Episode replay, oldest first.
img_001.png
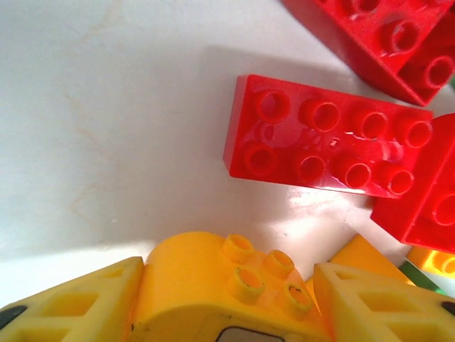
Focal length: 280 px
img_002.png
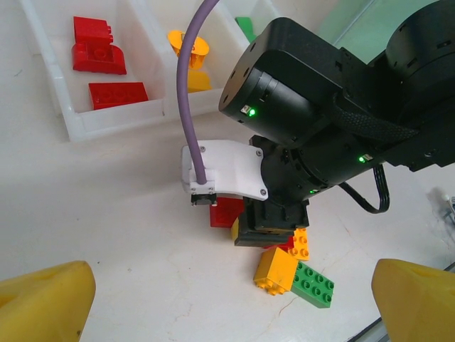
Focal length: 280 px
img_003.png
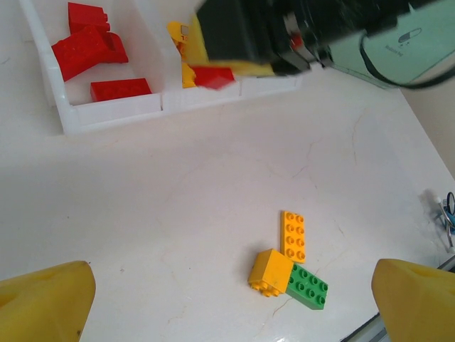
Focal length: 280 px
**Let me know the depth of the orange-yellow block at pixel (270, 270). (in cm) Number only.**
30

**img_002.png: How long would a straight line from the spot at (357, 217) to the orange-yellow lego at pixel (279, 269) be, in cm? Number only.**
20

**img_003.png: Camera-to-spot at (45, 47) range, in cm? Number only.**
24

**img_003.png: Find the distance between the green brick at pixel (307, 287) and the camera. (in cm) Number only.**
33

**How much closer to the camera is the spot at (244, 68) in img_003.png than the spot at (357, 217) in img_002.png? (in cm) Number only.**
23

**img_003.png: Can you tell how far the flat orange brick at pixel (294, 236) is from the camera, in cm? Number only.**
36

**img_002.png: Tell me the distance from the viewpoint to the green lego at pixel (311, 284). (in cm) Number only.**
33

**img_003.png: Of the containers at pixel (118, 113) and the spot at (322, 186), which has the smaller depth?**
containers at pixel (118, 113)

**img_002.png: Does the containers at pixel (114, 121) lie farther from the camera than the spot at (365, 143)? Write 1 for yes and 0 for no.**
1

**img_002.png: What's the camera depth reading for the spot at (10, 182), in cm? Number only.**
27

